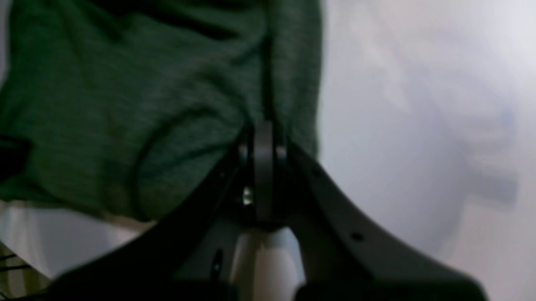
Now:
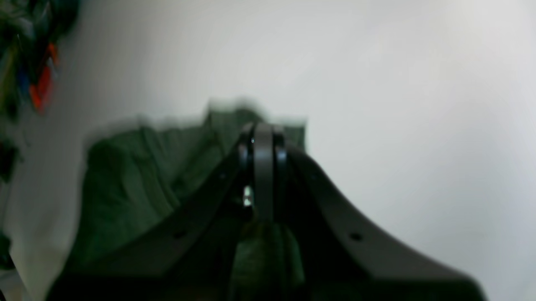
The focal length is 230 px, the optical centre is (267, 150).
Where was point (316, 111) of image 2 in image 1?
out of view
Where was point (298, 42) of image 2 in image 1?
out of view
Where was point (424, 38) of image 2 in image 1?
out of view
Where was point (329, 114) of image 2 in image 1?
out of view
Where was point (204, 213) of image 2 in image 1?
on the gripper
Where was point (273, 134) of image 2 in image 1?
on the gripper
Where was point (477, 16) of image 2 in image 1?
out of view
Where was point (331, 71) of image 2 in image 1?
out of view
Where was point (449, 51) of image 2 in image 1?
out of view
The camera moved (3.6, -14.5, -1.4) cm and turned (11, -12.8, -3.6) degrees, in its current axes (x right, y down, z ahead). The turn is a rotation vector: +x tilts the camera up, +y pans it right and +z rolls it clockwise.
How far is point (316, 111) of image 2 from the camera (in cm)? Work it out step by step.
Match in image 1: out of view, so can't triangulate
Depth: about 16.7 cm
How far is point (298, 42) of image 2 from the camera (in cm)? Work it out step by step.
Match in image 1: out of view, so can't triangulate
Depth: about 18.8 cm
